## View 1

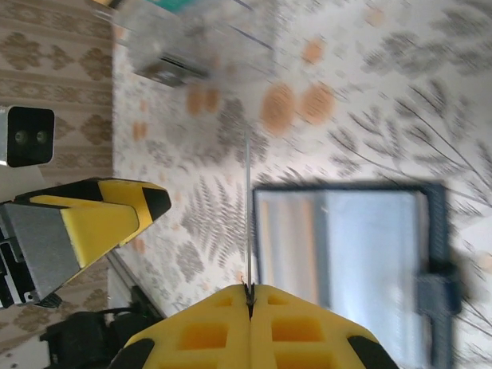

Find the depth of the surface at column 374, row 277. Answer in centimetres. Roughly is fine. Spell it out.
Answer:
Eighteen centimetres.
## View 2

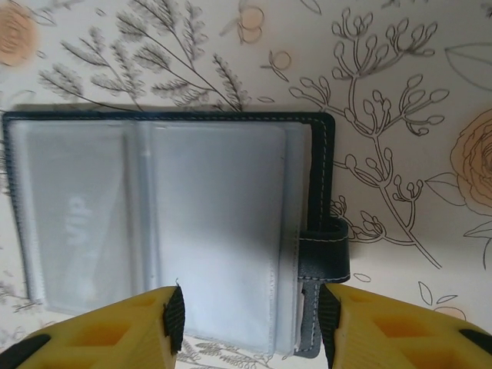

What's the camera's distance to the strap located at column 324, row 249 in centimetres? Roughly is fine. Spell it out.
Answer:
Eleven centimetres.
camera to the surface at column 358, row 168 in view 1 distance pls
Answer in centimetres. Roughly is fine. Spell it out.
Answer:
Twenty centimetres.
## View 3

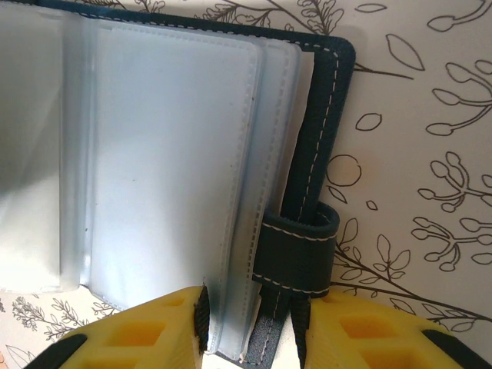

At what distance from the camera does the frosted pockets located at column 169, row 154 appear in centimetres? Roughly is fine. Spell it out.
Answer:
Eight centimetres.
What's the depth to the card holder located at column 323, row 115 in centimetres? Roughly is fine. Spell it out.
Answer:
Seven centimetres.
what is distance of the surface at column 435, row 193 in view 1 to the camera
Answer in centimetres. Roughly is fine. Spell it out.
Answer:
Sixteen centimetres.
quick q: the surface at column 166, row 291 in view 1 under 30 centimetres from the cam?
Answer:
No.
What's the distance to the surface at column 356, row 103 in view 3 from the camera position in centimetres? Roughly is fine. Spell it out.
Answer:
Seven centimetres.
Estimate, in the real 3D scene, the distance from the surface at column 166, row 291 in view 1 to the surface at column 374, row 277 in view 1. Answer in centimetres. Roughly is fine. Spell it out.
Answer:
Thirty-six centimetres.
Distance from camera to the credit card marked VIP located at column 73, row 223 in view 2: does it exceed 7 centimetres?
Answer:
Yes.
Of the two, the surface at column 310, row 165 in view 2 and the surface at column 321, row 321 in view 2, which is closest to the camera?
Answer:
The surface at column 321, row 321 in view 2.
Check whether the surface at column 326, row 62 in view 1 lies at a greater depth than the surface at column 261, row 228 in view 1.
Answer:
No.
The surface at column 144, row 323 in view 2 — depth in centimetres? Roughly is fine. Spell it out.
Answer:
Seven centimetres.
